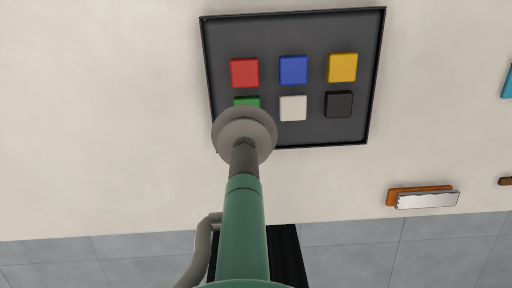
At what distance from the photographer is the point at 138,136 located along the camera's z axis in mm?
429

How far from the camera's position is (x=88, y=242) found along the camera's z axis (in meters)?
1.616

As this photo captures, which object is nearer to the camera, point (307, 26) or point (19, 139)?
point (307, 26)

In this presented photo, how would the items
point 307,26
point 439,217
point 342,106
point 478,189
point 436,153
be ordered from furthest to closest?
1. point 439,217
2. point 478,189
3. point 436,153
4. point 342,106
5. point 307,26

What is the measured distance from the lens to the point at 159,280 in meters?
1.779

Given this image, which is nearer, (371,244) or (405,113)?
(405,113)

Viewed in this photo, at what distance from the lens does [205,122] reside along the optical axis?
422mm

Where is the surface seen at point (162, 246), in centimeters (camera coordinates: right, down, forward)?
(-54.7, 59.9, 164.9)

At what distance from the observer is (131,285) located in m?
1.791

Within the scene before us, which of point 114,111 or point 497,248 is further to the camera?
point 497,248

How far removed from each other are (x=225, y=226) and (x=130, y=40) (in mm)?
345

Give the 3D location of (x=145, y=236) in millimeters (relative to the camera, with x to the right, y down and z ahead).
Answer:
(-631, 528, 1610)

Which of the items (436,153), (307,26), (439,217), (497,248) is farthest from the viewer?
(497,248)

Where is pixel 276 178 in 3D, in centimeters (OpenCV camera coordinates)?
(3.4, 5.8, 47.1)

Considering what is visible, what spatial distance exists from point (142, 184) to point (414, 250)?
181.4 centimetres

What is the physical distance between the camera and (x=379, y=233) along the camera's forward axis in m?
1.658

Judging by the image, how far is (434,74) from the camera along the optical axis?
1.313 ft

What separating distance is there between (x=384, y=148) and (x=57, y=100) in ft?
1.623

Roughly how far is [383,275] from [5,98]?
2066mm

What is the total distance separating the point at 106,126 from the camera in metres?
0.420

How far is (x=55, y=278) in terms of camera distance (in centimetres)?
174.0

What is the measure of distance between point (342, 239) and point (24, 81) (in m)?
1.661

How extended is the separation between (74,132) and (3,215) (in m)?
0.226
